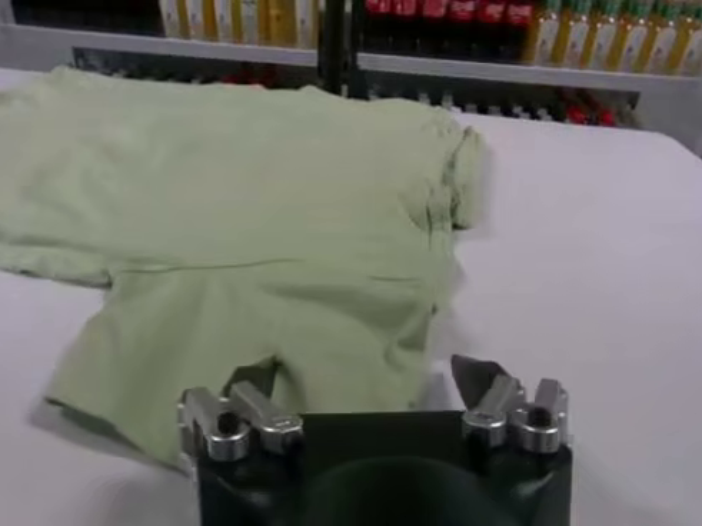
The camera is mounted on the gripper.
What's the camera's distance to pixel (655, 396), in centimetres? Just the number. 23.8
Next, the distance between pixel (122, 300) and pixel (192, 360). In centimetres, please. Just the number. 6.1
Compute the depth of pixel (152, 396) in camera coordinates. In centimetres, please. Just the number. 21.7
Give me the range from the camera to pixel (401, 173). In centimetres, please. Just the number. 41.6
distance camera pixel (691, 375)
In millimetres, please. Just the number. 251
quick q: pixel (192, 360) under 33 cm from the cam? Yes
